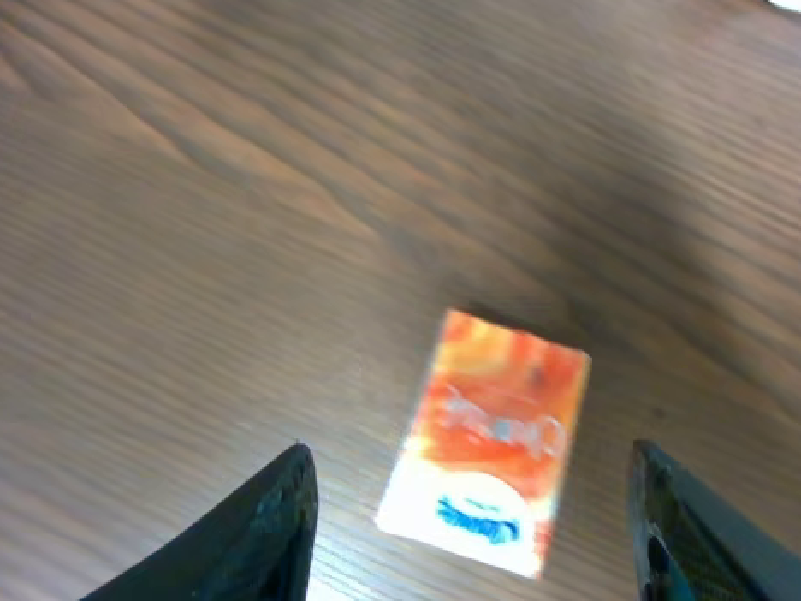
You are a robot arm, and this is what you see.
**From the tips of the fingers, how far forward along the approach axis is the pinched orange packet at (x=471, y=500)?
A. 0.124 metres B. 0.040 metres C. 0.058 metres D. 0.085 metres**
C.

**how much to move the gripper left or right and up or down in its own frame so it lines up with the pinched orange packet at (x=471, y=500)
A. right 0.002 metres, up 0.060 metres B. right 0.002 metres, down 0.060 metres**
B.

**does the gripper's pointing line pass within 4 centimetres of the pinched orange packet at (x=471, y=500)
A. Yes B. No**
B.

